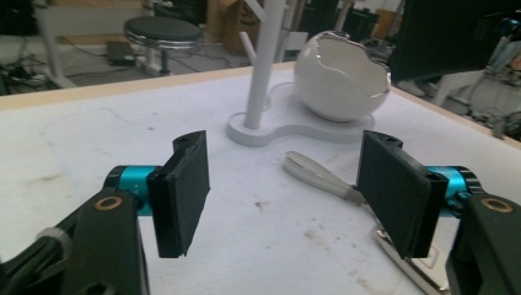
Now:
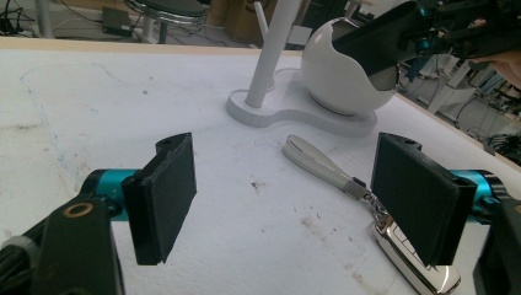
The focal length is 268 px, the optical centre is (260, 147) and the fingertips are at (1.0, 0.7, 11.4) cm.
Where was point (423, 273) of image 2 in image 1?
[426, 272]
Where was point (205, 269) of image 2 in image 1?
[218, 290]
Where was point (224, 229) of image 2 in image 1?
[232, 250]
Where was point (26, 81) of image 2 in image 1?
[45, 135]
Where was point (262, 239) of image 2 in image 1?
[269, 255]
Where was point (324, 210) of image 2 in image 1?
[327, 221]
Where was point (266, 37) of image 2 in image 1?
[254, 61]
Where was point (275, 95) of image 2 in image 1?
[273, 112]
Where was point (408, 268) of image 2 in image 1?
[412, 269]
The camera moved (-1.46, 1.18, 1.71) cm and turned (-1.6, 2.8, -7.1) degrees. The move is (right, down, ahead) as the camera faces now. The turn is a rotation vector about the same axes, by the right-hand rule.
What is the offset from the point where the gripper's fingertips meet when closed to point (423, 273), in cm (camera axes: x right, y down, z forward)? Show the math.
In image 1: (426, 272)
Lens distortion: small
Without the rotation = (426, 272) rotated by (1.6, -2.8, 7.1) degrees = (391, 278)
Shift in x = 391 - 423 = -32 px
Pixels from centre = 391 - 260 = 131 px
Depth = (focal length * move right - pixels from centre * move ahead) / shift = (268 * (-1.46) - 131 * 1.71) / (-32) = (-391.28 - 224.01) / (-32) = -615.29 / (-32) = 19.2 cm
Right of the camera = (x - centre x) * depth / focal length = (423 - 260) * 19.2 / 268 = 11.7 cm
Down from the camera = (y - centre y) * depth / focal length = (273 - 147) * 19.2 / 268 = 9.0 cm
Offset = (right, down, depth) - fingertips = (11.7, 9.0, 19.2) - (1.0, 0.7, 11.4) = (10.7, 8.3, 7.8) cm
Between the fingers? no
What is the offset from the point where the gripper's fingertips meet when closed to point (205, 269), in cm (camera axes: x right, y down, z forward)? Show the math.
In image 1: (218, 290)
Lens distortion: small
Without the rotation = (218, 290) rotated by (1.6, -2.8, 7.1) degrees = (188, 275)
Shift in x = 188 - 205 = -17 px
Pixels from centre = 188 - 260 = -72 px
Depth = (focal length * move right - pixels from centre * move ahead) / shift = (268 * (-1.46) - (-72) * 1.71) / (-17) = (-391.28 - (-123.12)) / (-17) = -268.16 / (-17) = 15.8 cm
Right of the camera = (x - centre x) * depth / focal length = (205 - 260) * 15.8 / 268 = -3.2 cm
Down from the camera = (y - centre y) * depth / focal length = (269 - 147) * 15.8 / 268 = 7.2 cm
Offset = (right, down, depth) - fingertips = (-3.2, 7.2, 15.8) - (1.0, 0.7, 11.4) = (-4.2, 6.5, 4.4) cm
Between the fingers? no
